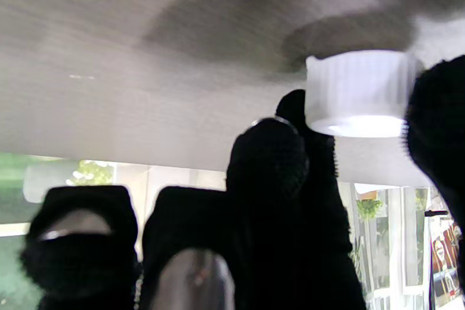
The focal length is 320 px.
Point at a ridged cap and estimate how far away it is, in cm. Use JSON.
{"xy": [359, 94], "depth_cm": 7.9}
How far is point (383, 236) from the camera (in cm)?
97.7
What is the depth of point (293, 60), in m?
0.091
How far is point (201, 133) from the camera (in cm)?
20.5
